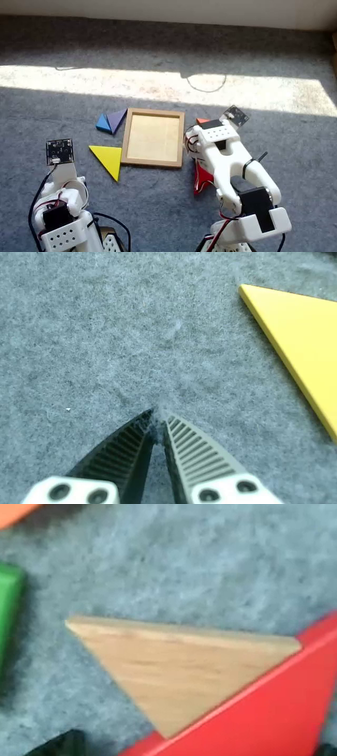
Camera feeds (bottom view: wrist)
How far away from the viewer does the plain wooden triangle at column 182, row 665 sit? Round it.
10 centimetres
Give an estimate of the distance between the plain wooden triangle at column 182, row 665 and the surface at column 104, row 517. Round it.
3 centimetres
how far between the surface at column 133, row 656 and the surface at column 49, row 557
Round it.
3 centimetres
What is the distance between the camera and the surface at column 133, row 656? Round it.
10 centimetres
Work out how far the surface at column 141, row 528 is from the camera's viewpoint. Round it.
10 centimetres
